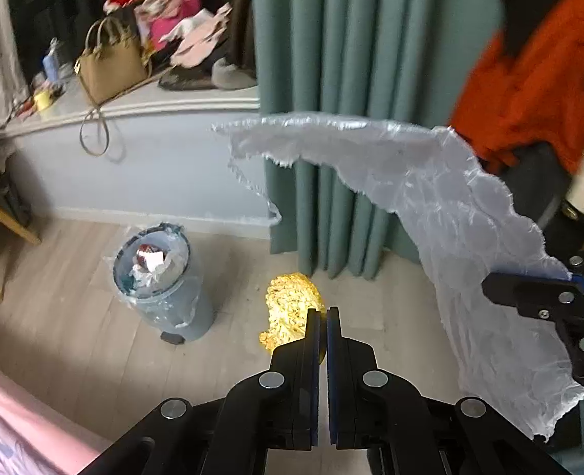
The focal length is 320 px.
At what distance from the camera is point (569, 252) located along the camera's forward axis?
48.2cm

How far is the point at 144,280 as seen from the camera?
0.81 meters

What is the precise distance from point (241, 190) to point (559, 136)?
96.9cm

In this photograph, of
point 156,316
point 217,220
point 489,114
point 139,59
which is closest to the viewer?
point 489,114

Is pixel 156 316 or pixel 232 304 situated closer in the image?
pixel 156 316

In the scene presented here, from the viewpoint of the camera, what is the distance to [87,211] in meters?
1.35

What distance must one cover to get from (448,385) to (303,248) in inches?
25.53

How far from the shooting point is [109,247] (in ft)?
4.23

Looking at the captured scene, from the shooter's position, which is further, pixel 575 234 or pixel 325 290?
pixel 325 290

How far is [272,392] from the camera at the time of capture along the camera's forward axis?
0.07 meters

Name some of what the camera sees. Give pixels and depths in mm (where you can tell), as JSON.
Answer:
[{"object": "pale wood floor", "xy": [69, 342], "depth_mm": 980}, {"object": "orange jacket", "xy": [545, 75], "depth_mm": 315}, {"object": "tan handbag", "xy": [113, 62], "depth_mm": 848}, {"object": "teal curtain", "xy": [325, 34], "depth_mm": 544}, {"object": "window ledge", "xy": [161, 103]}, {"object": "crumpled yellow wrapper", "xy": [292, 311]}]

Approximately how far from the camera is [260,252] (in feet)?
4.06

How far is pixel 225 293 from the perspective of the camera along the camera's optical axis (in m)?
1.12

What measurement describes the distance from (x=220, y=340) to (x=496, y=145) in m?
0.95

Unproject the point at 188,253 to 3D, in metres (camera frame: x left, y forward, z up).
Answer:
(0.281, 0.823, -0.043)

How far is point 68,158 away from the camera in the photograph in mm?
1103

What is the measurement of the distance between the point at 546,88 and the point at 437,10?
0.31 metres

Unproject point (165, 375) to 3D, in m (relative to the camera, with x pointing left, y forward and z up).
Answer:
(0.429, 0.922, -0.450)
